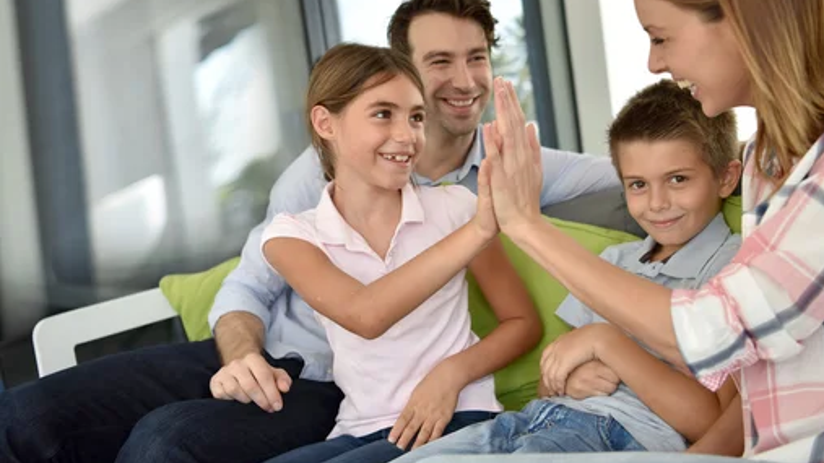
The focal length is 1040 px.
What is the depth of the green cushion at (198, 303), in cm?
232.4
